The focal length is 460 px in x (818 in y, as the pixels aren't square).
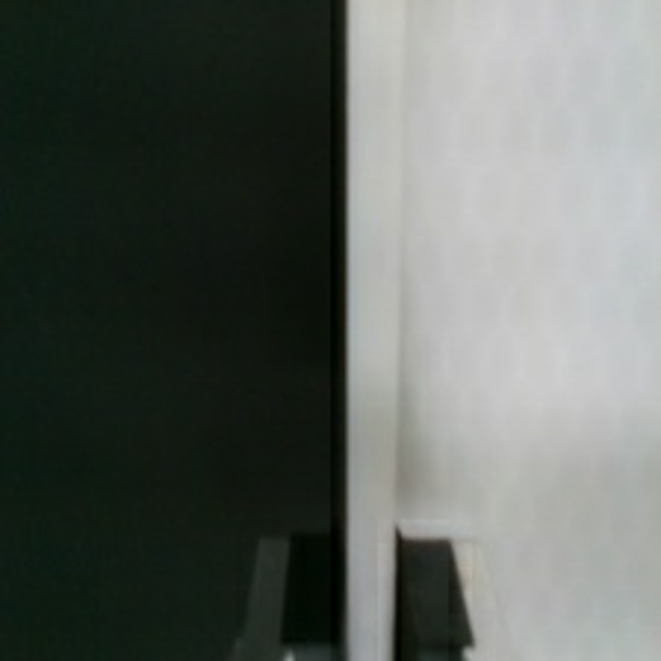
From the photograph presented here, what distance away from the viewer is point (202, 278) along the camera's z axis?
114 mm

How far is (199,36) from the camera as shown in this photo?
0.351ft

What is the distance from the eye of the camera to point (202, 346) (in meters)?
0.116

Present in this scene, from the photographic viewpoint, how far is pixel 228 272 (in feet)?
0.372

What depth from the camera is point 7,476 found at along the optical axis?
127 mm

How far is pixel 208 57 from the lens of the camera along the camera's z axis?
10.7cm

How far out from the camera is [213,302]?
0.376ft
